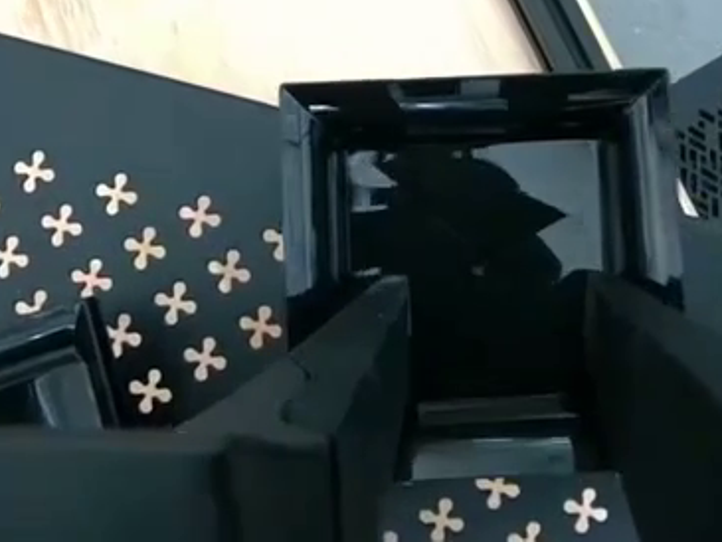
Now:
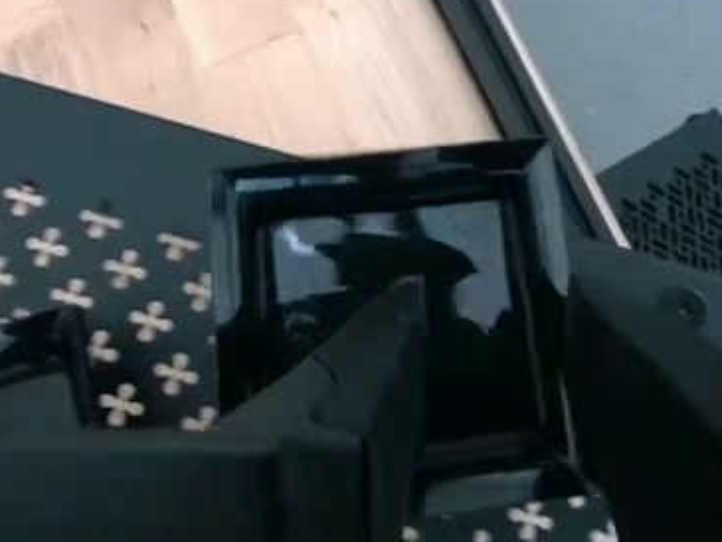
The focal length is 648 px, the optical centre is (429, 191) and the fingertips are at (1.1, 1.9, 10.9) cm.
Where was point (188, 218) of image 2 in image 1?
[210, 190]
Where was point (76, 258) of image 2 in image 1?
[93, 236]
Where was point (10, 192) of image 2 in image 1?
[21, 167]
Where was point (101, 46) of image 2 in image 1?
out of view
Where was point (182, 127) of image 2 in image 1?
[203, 90]
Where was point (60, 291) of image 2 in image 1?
[79, 273]
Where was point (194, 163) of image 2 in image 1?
[216, 129]
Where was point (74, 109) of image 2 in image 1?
[82, 72]
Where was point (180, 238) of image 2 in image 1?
[202, 212]
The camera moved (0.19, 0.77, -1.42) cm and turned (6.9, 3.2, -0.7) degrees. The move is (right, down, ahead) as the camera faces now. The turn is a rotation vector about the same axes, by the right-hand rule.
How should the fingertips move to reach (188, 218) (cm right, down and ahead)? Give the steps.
Same point in image 1: (210, 190)
Lens distortion: small
Without the rotation = (210, 190) rotated by (-6.9, -3.2, 0.7) degrees = (167, 266)
Shift in y = 266 − 218 = 48 px
Pixels from centre = 266 − 191 = 75 px
Depth = (focal length × move down − pixels from centre × move ahead) / shift = (648 × 0.77 − 75 × (-1.42)) / 48 = (498.96 − (-106.5)) / 48 = 605.46 / 48 = 12.6 cm
Right of the camera = (x − centre x) × depth / focal length = (188 − 429) × 12.6 / 648 = -4.7 cm
Down from the camera = (y − centre y) × depth / focal length = (218 − 191) × 12.6 / 648 = 0.5 cm
From the fingertips = (right, down, depth) − fingertips = (-4.7, 0.5, 12.6) − (1.1, 1.9, 10.9) = (-5.8, -1.4, 1.7) cm
Would closing now pinch that exact spot? no
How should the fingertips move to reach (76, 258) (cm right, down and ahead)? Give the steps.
Same point in image 1: (93, 236)
Lens distortion: small
Without the rotation = (93, 236) rotated by (-6.9, -3.2, 0.7) degrees = (39, 314)
Shift in y = 314 − 258 = 56 px
Pixels from centre = 314 − 191 = 123 px
Depth = (focal length × move down − pixels from centre × move ahead) / shift = (648 × 0.77 − 123 × (-1.42)) / 56 = (498.96 − (-174.66)) / 56 = 673.62 / 56 = 12.0 cm
Right of the camera = (x − centre x) × depth / focal length = (76 − 429) × 12.0 / 648 = -6.5 cm
Down from the camera = (y − centre y) × depth / focal length = (258 − 191) × 12.0 / 648 = 1.2 cm
From the fingertips = (right, down, depth) − fingertips = (-6.5, 1.2, 12.0) − (1.1, 1.9, 10.9) = (-7.6, -0.7, 1.1) cm
Would closing now pinch that exact spot? no
